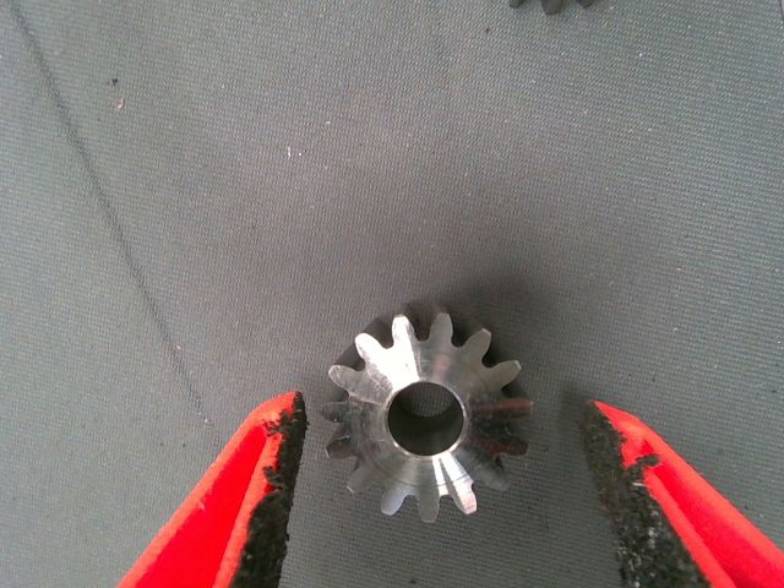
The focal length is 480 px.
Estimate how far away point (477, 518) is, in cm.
11.8
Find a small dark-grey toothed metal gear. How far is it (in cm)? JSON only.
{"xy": [429, 458], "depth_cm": 9.6}
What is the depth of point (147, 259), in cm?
12.0
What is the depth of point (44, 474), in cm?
12.7
